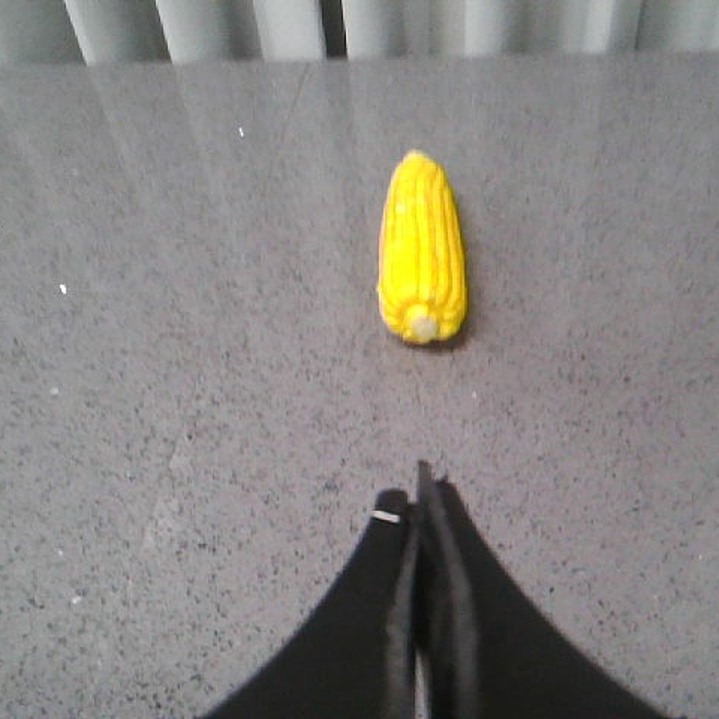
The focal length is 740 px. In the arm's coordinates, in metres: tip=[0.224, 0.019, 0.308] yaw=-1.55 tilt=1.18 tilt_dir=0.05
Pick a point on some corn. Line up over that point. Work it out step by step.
Corn: pixel (423, 292)
Spot straight below the gripper: below the image
Error right in the image ≈ -0.009 m
Error up in the image ≈ 0.245 m
Image right, in the arm's axes = (cos(yaw), sin(yaw)) = (cos(-1.55), sin(-1.55)) = (0.021, -1.000)
Image up, in the arm's axes = (-sin(yaw), cos(yaw)) = (1.000, 0.021)
Move = error right × image right + error up × image up = -0.009 × (0.021, -1.000) + 0.245 × (1.000, 0.021) = (0.245, 0.014) m
Target = tip + move = (0.224, 0.019) + (0.245, 0.014) = (0.469, 0.033) m
Distance to move = √(0.245² + 0.014²) = 0.245 m
Lined up to begin with (within 0.02 m)? 0.245 ≥ 0.02, so no
